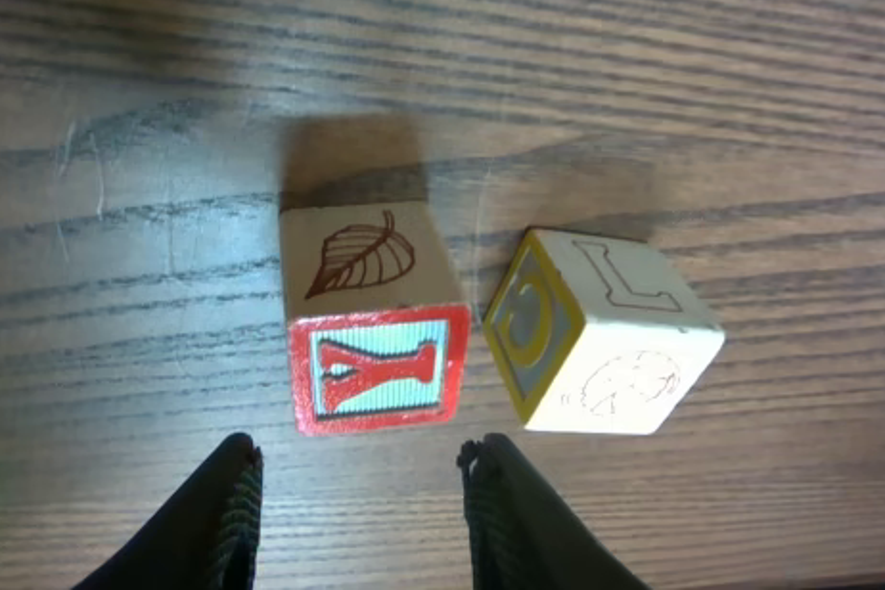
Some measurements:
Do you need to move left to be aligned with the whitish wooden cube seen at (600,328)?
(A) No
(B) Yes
A
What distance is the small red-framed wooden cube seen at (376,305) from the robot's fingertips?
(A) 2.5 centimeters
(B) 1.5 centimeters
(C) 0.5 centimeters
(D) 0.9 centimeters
A
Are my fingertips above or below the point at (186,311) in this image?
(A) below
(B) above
A
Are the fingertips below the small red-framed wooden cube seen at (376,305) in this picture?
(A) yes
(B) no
A
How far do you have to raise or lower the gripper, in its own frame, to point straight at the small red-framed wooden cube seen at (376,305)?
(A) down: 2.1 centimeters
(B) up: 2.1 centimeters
B
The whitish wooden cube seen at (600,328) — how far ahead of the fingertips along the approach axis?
2.0 centimeters
